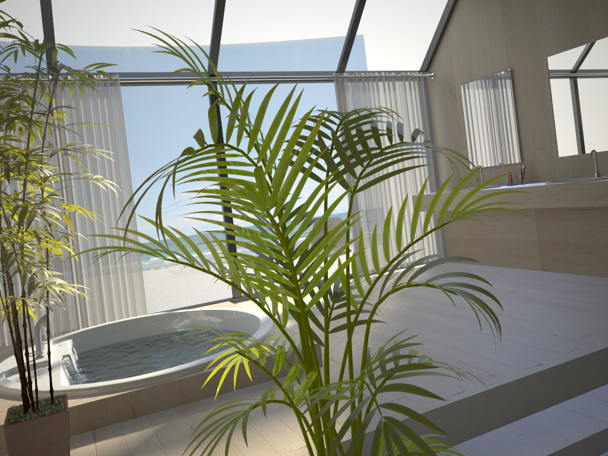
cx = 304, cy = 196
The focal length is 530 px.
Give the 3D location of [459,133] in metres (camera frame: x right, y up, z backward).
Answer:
(1.65, 0.67, -5.57)

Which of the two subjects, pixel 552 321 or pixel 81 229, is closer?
pixel 552 321

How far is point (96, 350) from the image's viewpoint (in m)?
3.64

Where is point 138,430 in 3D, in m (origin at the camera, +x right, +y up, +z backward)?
(-0.71, -1.00, -2.26)

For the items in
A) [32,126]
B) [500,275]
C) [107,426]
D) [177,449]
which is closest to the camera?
[177,449]

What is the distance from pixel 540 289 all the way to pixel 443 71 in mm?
2689

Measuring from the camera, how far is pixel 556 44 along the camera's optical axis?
442 cm

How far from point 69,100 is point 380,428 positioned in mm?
4091

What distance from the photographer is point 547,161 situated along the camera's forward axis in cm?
463

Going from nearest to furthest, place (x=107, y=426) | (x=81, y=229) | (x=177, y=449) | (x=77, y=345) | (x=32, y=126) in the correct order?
1. (x=177, y=449)
2. (x=32, y=126)
3. (x=107, y=426)
4. (x=77, y=345)
5. (x=81, y=229)

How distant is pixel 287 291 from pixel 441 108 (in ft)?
16.7

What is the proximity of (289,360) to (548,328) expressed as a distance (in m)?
1.50

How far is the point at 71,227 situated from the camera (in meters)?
2.31

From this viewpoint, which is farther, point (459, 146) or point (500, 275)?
point (459, 146)

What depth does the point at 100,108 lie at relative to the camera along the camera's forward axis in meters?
4.38

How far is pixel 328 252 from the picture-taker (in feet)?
3.42

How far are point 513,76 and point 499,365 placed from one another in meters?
3.19

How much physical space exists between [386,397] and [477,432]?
39 cm

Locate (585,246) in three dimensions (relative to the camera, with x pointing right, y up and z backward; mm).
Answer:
(2266, -400, -4236)

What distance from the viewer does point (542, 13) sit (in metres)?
4.51

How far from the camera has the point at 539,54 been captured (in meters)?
4.58

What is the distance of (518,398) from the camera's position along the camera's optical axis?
2310 millimetres

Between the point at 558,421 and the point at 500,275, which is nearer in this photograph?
the point at 558,421
